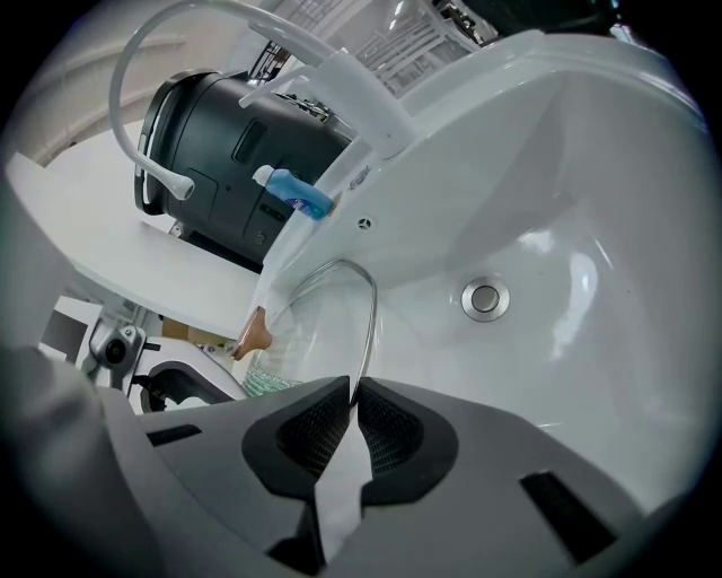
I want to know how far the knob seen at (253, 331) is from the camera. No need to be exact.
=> The camera is 18 cm from the knob seen at (253, 331).
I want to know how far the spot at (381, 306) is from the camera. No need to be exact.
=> The camera is 28 cm from the spot at (381, 306).
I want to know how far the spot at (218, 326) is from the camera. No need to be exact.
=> The camera is 46 cm from the spot at (218, 326).
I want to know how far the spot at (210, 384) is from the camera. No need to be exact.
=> The camera is 10 cm from the spot at (210, 384).
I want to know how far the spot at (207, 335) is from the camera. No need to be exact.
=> The camera is 67 cm from the spot at (207, 335).
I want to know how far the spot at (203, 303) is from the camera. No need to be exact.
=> The camera is 44 cm from the spot at (203, 303).
